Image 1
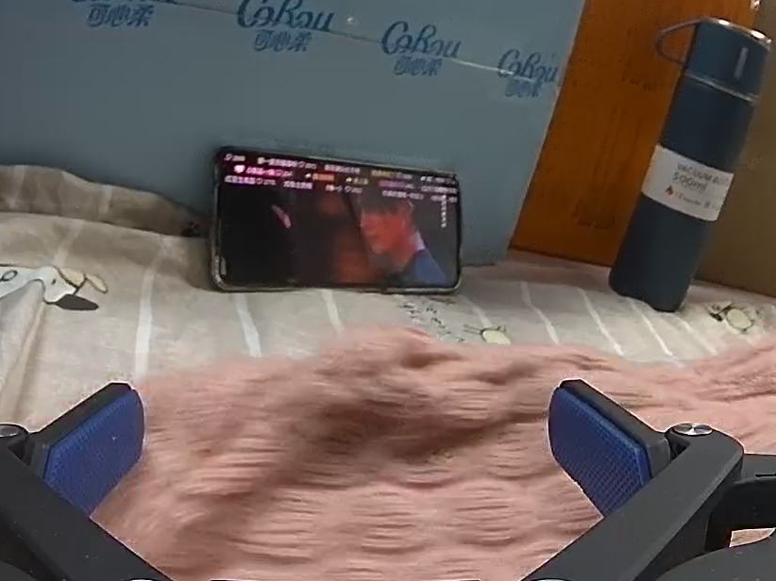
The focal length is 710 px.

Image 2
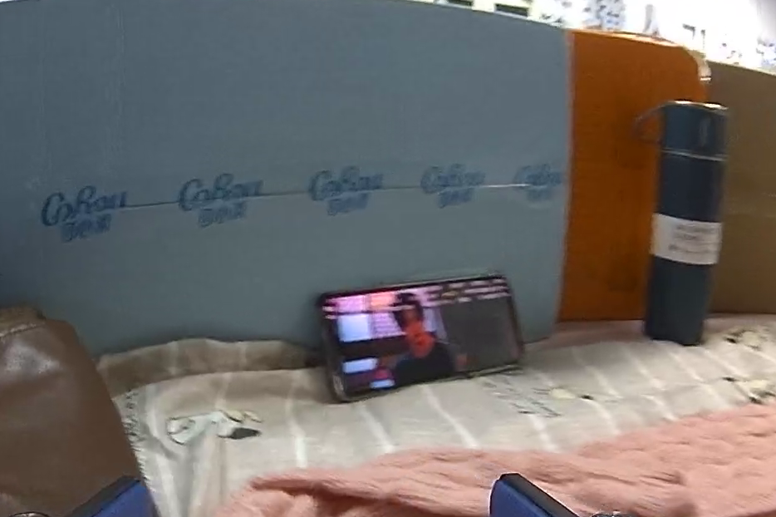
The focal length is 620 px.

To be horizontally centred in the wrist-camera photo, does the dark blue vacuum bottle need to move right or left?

Left

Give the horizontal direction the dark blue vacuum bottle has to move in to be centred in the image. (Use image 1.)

Left

